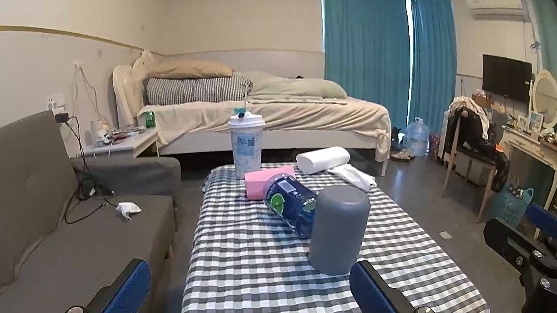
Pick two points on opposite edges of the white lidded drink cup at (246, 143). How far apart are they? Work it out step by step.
True span ≈ 7.2 cm
Opposite edges: (231, 142), (261, 145)
Apparent span = √((261 − 231)² + (145 − 142)²) = 30 px
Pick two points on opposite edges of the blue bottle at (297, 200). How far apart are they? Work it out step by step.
True span ≈ 6.1 cm
Opposite edges: (282, 217), (309, 189)
Apparent span = √((309 − 282)² + (217 − 189)²) = 39 px
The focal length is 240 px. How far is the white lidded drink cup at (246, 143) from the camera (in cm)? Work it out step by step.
Depth = focal length × true span ÷ apparent span = 240 × 7.2 ÷ 30 = 57.6 cm
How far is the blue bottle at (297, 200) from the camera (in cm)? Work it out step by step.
Depth = focal length × true span ÷ apparent span = 240 × 6.1 ÷ 39 = 37.5 cm
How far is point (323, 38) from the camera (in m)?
2.755
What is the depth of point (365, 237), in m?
0.358
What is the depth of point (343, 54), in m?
2.851
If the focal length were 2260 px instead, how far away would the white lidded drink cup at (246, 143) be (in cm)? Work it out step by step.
Depth = focal length × true span ÷ apparent span = 2260 × 7.2 ÷ 30 = 542.4 cm
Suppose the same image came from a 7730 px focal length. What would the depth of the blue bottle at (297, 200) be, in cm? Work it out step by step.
Depth = focal length × true span ÷ apparent span = 7730 × 6.1 ÷ 39 = 1209.1 cm
